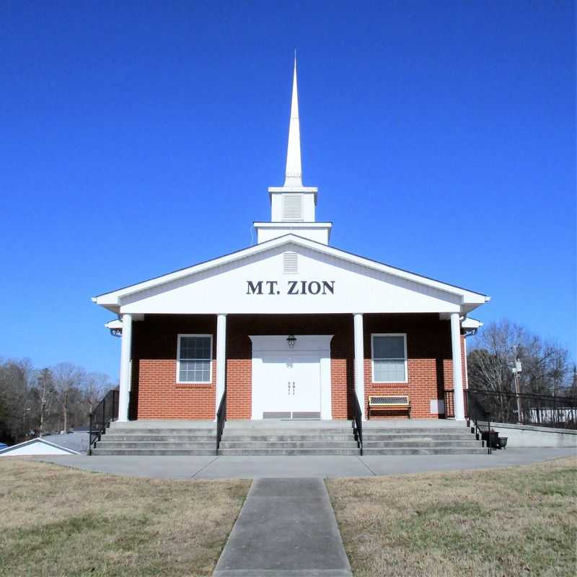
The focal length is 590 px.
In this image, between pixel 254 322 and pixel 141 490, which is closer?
pixel 141 490

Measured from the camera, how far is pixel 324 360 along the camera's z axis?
60.0 ft

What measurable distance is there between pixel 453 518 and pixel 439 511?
0.39 m

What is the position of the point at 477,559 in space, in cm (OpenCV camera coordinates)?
(174, 249, 540)

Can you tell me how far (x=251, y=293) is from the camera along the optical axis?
17.0 m

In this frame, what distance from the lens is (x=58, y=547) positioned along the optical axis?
588 centimetres

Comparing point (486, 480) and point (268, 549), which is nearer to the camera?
point (268, 549)

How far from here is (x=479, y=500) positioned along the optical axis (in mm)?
7691

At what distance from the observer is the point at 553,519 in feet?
21.9

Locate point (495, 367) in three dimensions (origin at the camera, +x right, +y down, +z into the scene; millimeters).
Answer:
(20210, 7697, 57344)

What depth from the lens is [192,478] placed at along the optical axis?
10109mm

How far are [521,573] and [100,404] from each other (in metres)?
12.0

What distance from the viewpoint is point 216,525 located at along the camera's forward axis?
22.0ft

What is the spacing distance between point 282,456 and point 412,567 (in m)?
8.51

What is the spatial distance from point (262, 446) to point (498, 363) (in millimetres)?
48944

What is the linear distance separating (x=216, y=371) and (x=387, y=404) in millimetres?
5363

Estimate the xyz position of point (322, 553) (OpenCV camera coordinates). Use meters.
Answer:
(0.33, 2.55, 5.66)

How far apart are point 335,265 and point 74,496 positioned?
1060 cm

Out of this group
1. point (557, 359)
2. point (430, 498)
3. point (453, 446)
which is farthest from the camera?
point (557, 359)

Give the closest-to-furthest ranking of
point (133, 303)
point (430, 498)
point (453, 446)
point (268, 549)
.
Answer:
point (268, 549)
point (430, 498)
point (453, 446)
point (133, 303)

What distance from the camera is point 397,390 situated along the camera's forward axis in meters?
18.1

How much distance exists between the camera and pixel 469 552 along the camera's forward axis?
5.60 metres

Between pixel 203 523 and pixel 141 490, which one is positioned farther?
pixel 141 490
